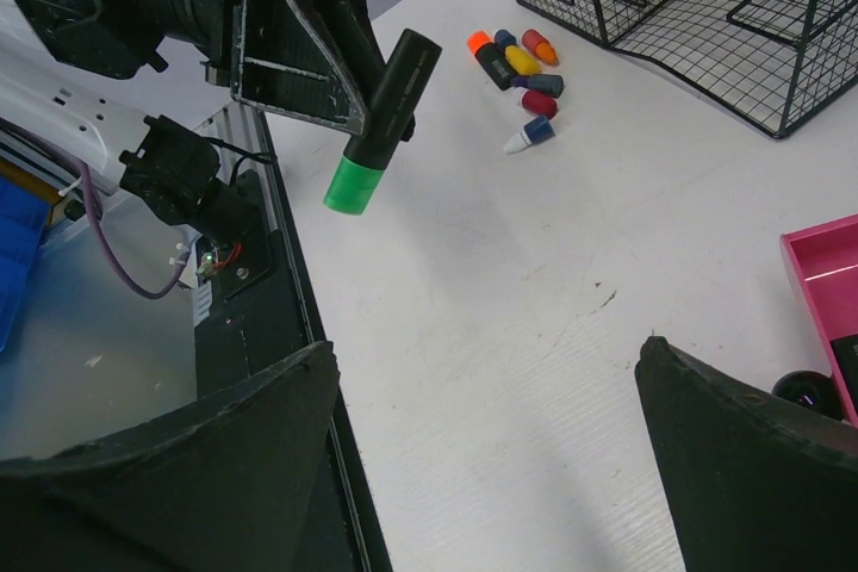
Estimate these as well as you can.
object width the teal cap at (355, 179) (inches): 0.9
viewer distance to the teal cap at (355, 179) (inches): 11.2
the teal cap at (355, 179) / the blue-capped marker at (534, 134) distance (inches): 10.0
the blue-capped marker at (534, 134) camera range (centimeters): 49.1
